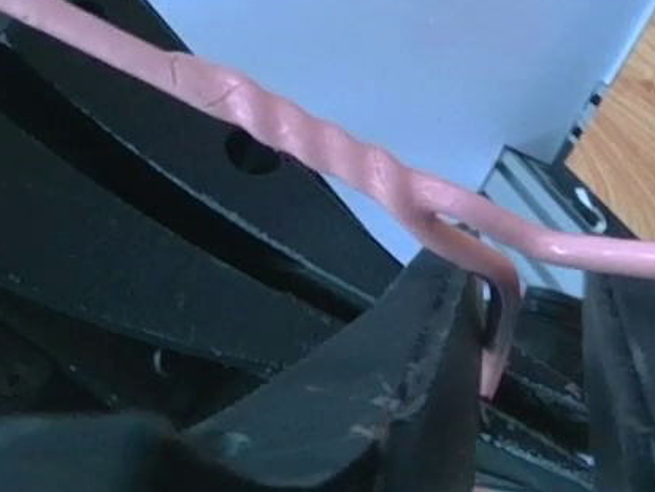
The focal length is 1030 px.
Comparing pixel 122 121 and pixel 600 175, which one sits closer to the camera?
pixel 122 121

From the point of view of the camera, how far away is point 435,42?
0.772 metres

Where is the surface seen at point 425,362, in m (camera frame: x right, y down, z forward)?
(0.010, 0.011, 0.098)

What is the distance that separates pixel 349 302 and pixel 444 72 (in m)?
0.637

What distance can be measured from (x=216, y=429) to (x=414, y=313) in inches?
1.31

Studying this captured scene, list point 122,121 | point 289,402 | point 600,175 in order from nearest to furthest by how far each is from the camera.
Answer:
point 289,402 → point 122,121 → point 600,175

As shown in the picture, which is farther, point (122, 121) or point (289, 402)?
point (122, 121)

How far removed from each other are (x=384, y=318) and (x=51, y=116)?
0.268ft

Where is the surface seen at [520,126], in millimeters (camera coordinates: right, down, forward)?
(158, -97, 821)

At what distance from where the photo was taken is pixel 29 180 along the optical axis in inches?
6.42

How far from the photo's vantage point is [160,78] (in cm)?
16.1

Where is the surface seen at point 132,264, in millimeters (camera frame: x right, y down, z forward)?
(-29, 2, 166)

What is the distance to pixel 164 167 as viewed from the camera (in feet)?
0.557

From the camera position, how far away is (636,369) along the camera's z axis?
0.304ft

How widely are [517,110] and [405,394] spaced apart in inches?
29.41

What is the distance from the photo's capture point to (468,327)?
117 mm

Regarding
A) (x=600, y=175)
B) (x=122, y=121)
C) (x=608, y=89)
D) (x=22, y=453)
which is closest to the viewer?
(x=22, y=453)

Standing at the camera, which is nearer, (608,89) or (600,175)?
(600,175)

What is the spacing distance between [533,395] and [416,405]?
8.3 cm

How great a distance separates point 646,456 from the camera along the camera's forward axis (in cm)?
7.3

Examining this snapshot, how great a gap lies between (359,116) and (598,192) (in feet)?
0.639

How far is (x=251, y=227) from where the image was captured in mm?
171

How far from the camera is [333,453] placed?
0.076m
